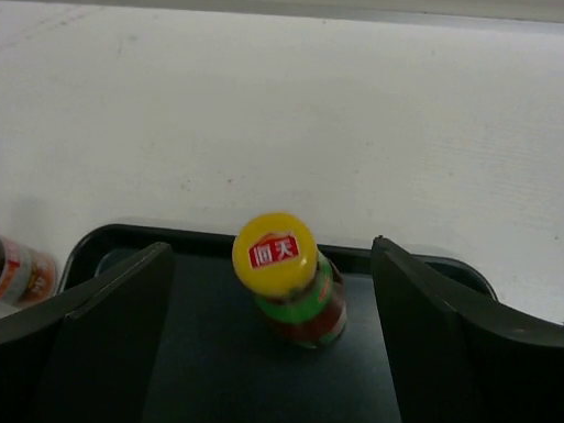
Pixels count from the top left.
Question: Compute the depth of the spot at column 266, row 175 in camera coordinates. Tell me briefly.
Answer: 39.1 cm or so.

Question: Find the depth of the spot at column 230, row 307. Tell me briefly.
Answer: Depth: 35.4 cm.

Question: The spot at column 440, row 81 is further than the spot at column 335, row 382 by how much? Tell me briefly.
Answer: Just about 7.6 cm.

Question: quick q: the spot at column 250, row 418 under 60 cm from the cam?
Answer: yes

Question: how about the spot at column 457, row 418, is it farther than 10 cm from the camera
Answer: no

Question: please estimate depth for the spot at column 426, row 314
Tell me briefly.
Answer: Approximately 9.2 cm.

